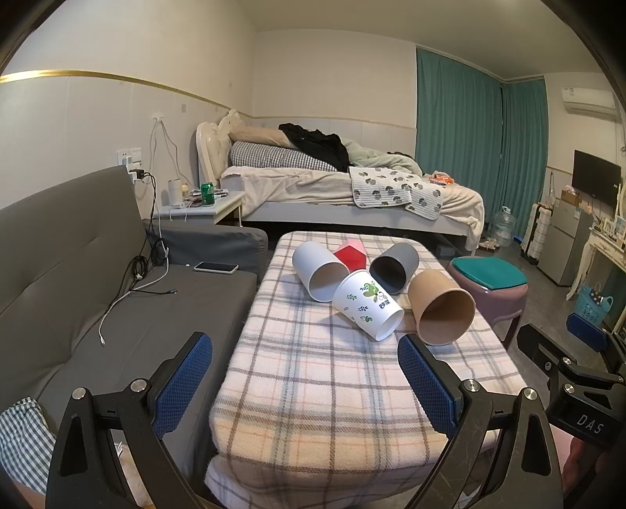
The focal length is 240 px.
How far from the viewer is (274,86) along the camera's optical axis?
2332 millimetres

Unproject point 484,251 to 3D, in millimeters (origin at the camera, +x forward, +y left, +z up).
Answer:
(1954, -1849, 168)

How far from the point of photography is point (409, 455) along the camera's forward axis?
157 mm

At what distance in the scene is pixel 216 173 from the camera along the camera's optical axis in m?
1.528

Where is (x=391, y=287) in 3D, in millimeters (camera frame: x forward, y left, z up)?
(418, -159, -36)

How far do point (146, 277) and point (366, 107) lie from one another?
2945 mm

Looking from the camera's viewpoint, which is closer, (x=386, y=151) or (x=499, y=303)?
(x=499, y=303)

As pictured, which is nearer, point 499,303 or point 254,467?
point 254,467

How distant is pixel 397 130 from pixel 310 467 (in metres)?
3.274

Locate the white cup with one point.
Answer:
[319,270]

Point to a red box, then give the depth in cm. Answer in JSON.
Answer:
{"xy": [351, 259], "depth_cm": 42.3}

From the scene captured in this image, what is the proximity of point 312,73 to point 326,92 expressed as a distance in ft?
1.047

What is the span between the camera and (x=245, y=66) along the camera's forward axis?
197.0cm

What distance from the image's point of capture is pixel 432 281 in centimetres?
30.6

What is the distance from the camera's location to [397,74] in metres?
2.174

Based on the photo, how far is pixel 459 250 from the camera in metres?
1.727

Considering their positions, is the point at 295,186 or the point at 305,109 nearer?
the point at 295,186

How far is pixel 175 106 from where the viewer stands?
1.047 metres

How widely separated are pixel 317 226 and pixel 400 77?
8.278 feet
